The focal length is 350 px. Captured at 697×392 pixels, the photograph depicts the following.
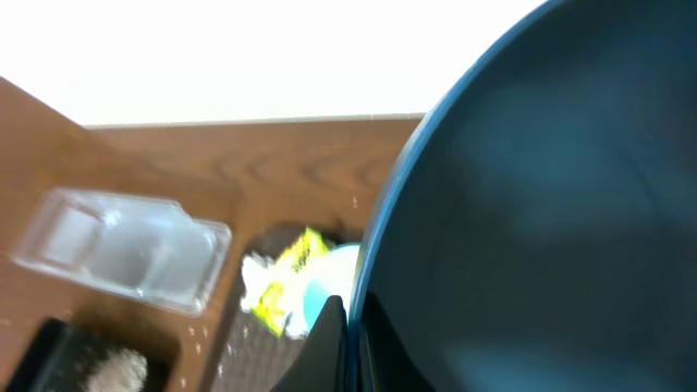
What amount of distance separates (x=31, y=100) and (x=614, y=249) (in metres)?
1.099

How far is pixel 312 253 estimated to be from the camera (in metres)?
0.441

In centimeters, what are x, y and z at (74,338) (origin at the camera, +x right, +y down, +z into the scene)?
(-44.3, 23.5, 57.3)

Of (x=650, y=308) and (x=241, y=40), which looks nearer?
(x=650, y=308)

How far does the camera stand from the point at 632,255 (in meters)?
0.134

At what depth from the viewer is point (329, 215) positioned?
0.508 m

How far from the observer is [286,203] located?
0.547 m

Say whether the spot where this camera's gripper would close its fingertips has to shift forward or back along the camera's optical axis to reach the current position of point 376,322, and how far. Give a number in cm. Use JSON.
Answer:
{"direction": "back", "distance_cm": 2.0}

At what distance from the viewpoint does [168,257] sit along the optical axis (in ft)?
1.889

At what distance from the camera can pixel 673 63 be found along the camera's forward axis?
0.118 m

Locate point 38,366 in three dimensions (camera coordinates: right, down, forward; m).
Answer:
(-0.488, 0.274, 0.558)

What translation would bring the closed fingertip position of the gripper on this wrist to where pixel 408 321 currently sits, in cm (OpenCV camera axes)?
(2.0, 0.5, 1.4)

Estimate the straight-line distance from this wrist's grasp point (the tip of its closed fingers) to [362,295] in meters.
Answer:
0.018

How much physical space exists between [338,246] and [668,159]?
382mm

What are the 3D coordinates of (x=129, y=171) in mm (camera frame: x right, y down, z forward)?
(-452, -48, 734)

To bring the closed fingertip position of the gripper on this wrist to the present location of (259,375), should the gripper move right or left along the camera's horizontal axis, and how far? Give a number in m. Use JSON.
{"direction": "left", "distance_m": 0.106}

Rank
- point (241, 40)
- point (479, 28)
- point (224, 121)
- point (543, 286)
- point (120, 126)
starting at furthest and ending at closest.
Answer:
1. point (120, 126)
2. point (224, 121)
3. point (241, 40)
4. point (479, 28)
5. point (543, 286)

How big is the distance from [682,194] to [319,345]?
0.486 ft

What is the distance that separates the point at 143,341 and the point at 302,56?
480 mm

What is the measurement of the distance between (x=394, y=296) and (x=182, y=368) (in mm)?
491

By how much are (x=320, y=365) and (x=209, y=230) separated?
54.8 cm

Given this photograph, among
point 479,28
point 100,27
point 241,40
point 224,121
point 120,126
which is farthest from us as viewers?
point 120,126

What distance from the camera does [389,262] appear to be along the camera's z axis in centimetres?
10.4

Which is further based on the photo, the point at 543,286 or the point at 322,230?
the point at 322,230

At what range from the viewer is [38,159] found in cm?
83.5

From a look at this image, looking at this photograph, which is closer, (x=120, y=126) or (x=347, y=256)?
(x=347, y=256)

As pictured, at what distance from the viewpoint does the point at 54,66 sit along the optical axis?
0.675 m
